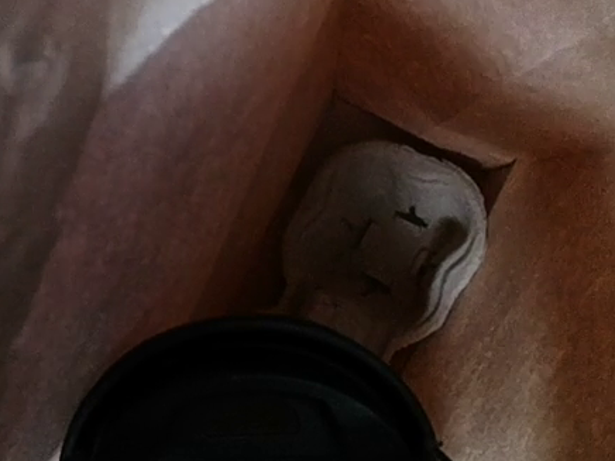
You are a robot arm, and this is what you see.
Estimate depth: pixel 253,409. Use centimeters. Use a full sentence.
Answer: The distance between the lens and pixel 253,409 is 9.0 centimeters.
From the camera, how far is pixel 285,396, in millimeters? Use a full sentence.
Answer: The distance between the lens and pixel 285,396 is 92 millimeters.
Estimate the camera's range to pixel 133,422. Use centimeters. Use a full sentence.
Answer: Pixel 133,422 appears at a camera distance of 8.5 centimeters.
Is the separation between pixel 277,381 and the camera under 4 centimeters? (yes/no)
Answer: no
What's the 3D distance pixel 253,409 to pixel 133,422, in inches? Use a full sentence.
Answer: Taking depth into account, pixel 253,409 and pixel 133,422 are 0.9 inches apart.
